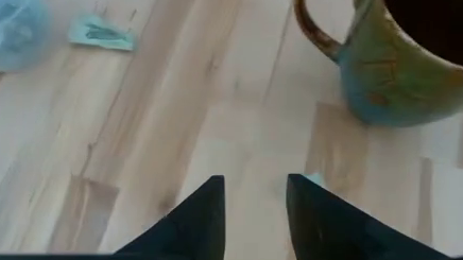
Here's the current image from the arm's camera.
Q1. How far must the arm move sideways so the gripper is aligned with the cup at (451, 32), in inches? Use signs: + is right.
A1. 5.7

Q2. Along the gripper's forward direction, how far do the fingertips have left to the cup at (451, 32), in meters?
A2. 0.152

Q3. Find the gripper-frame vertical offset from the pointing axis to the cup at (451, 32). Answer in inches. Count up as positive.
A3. 1.5

